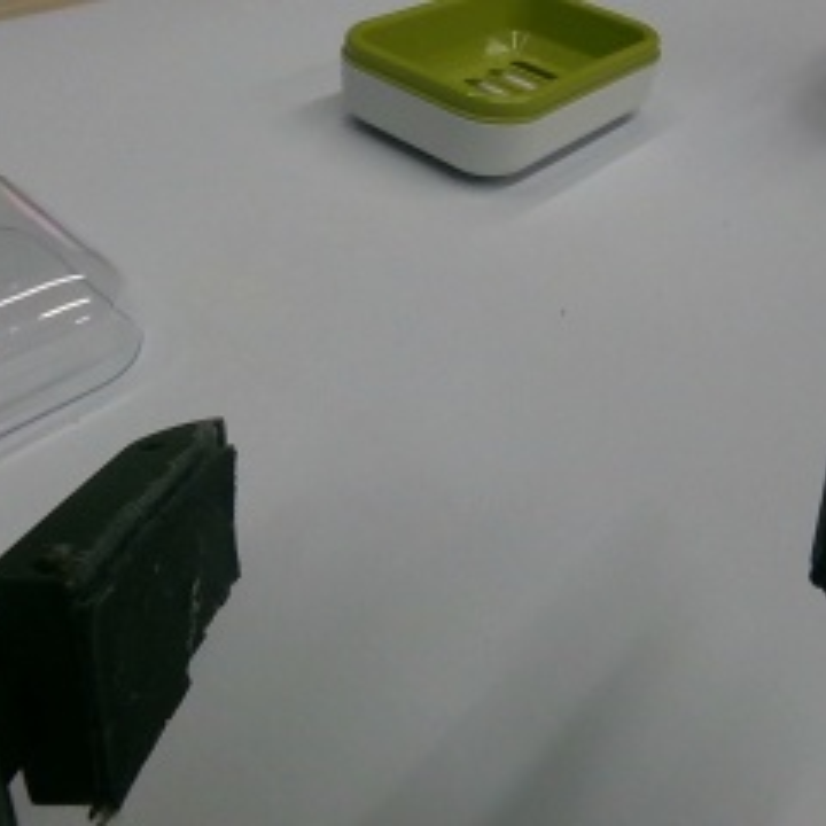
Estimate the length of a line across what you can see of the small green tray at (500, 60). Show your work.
Physical span ≈ 12.8 cm
Edges: (352, 61), (648, 61)
Span in pixels = 648 - 352 = 296 px
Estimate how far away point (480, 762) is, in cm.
15.4
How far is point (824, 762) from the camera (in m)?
0.16
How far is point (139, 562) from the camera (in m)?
0.07
